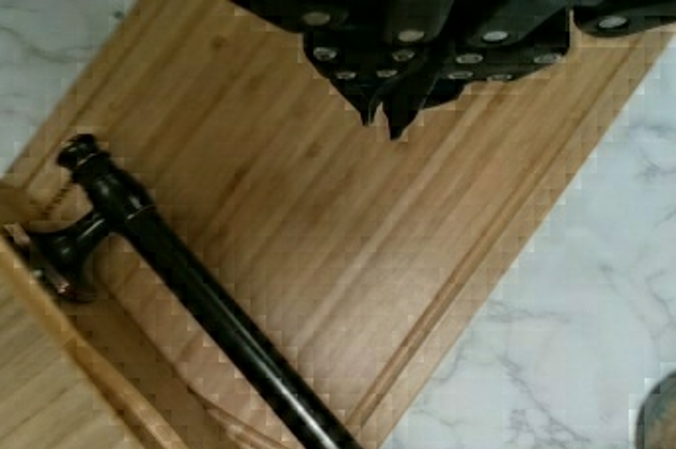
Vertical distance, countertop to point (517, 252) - 0.6 inches.
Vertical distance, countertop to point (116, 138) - 0.7 inches.
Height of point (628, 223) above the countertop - 0.0 inches.
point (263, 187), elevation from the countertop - 0.7 inches.
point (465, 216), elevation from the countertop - 0.7 inches.
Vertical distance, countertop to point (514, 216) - 0.6 inches.
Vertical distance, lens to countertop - 15.8 inches.
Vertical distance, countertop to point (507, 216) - 0.6 inches.
